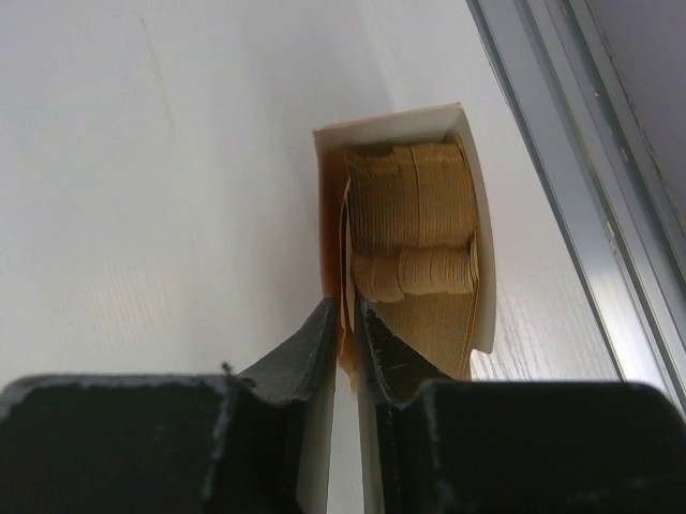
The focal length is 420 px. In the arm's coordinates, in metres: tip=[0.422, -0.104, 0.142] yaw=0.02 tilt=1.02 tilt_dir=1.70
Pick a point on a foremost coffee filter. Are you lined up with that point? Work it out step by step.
Foremost coffee filter: at (343, 258)
Where the gripper would land if lowered vertically: (349, 307)
Offset right in the picture ~ -0.001 m
Offset up in the picture ~ 0.017 m
Picture right, in the arm's axes = (cos(yaw), sin(yaw)) = (cos(0.02), sin(0.02)) = (1.000, 0.020)
Picture up, in the arm's axes = (-sin(yaw), cos(yaw)) = (-0.020, 1.000)
Move = offset right * picture right + offset up * picture up = -0.001 * (1.000, 0.020) + 0.017 * (-0.020, 1.000) = (-0.001, 0.017) m
New position = tip + move = (0.422, -0.104) + (-0.001, 0.017) = (0.421, -0.087) m
Length of the move = sqrt((-0.001)**2 + 0.017**2) = 0.017 m
Lined up (within 0.02 m)? 0.017 < 0.02, so yes
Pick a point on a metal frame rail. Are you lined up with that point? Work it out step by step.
Metal frame rail: at (557, 161)
Where the gripper would land if lowered vertically: (349, 307)
Offset right in the picture ~ 0.115 m
Offset up in the picture ~ 0.094 m
Picture right, in the arm's axes = (cos(yaw), sin(yaw)) = (cos(0.02), sin(0.02)) = (1.000, 0.020)
Picture up, in the arm's axes = (-sin(yaw), cos(yaw)) = (-0.020, 1.000)
Move = offset right * picture right + offset up * picture up = 0.115 * (1.000, 0.020) + 0.094 * (-0.020, 1.000) = (0.113, 0.096) m
New position = tip + move = (0.422, -0.104) + (0.113, 0.096) = (0.535, -0.008) m
Length of the move = sqrt(0.113**2 + 0.096**2) = 0.148 m
Lined up (within 0.02 m)? 0.148 >= 0.02, so no
